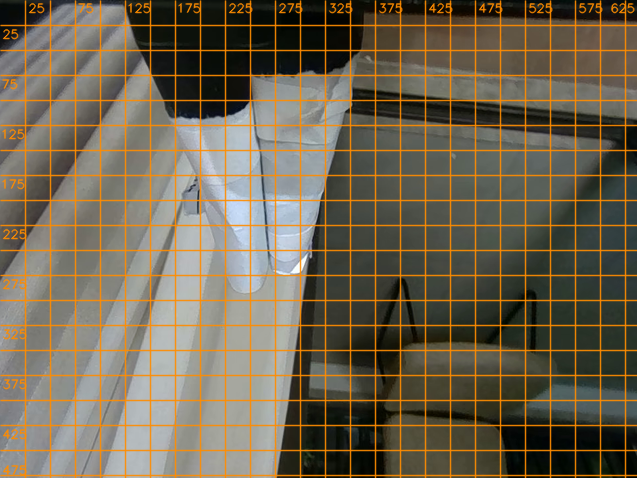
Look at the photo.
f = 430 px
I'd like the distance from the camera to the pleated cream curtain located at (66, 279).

~0.39m

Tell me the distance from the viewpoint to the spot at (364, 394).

~2.14m

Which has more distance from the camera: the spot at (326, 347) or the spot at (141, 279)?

the spot at (326, 347)

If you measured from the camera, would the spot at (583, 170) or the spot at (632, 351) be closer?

the spot at (583, 170)

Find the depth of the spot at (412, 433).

~1.88m

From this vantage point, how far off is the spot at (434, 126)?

~1.33m

